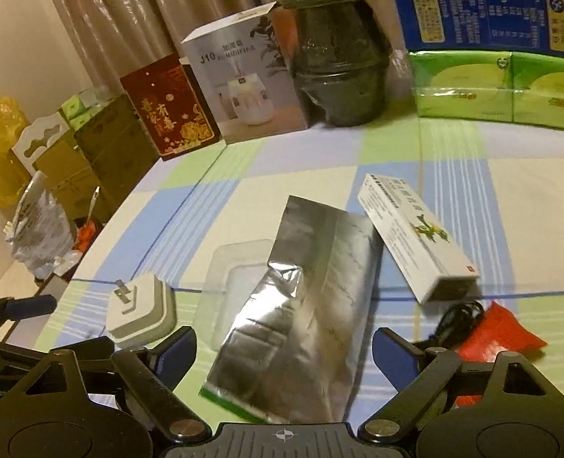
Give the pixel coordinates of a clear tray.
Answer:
(224, 273)

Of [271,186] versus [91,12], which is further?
[91,12]

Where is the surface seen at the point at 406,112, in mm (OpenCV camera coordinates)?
(167, -160, 409)

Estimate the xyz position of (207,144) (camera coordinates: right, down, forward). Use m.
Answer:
(-0.118, -0.137, 0.513)

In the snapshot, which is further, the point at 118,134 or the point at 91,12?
the point at 91,12

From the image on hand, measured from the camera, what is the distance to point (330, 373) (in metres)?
0.17

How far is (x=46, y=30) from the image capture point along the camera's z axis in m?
1.24

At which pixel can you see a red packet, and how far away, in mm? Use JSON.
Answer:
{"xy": [498, 334], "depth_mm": 149}

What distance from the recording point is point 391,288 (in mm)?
225

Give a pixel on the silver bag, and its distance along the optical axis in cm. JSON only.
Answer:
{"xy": [307, 313], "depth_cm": 17.6}

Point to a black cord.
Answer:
(458, 318)

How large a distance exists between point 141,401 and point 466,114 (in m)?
0.43

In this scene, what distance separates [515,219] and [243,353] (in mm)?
236

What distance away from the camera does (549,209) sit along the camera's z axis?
0.725 ft

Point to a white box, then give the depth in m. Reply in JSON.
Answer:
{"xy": [416, 237], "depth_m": 0.204}

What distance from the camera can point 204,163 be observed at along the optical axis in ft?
1.55

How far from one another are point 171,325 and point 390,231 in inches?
7.51

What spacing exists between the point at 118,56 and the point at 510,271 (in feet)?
5.96

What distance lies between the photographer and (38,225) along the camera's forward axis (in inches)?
34.01

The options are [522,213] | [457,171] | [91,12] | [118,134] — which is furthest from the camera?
[91,12]

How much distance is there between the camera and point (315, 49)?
0.36m

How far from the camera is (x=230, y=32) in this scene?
1.204 feet
